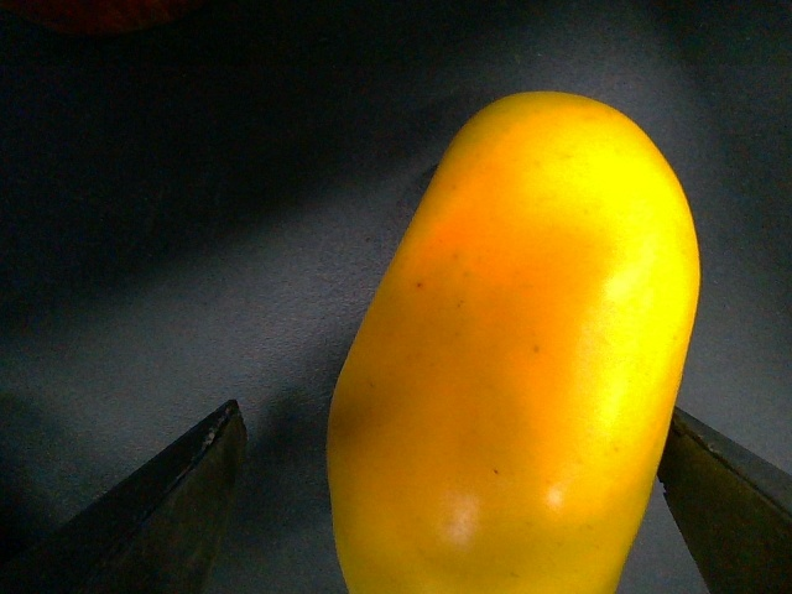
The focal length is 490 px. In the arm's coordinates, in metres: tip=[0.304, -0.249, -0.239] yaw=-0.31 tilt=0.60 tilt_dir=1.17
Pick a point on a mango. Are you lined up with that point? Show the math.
Mango: at (520, 348)
Where the gripper would land if lowered vertically: (435, 413)
Gap right in the image ≈ 0.007 m
Gap up in the image ≈ 0.014 m
Image right, in the arm's axes = (cos(yaw), sin(yaw)) = (cos(-0.31), sin(-0.31)) = (0.952, -0.305)
Image up, in the arm's axes = (-sin(yaw), cos(yaw)) = (0.305, 0.952)
Move = gap right * image right + gap up * image up = 0.007 * (0.952, -0.305) + 0.014 * (0.305, 0.952) = (0.011, 0.011) m
Target = tip + move = (0.304, -0.249) + (0.011, 0.011) = (0.315, -0.238) m
Length of the move = sqrt(0.011^2 + 0.011^2) = 0.016 m
Lined up (within 0.02 m)? 0.016 < 0.02, so yes
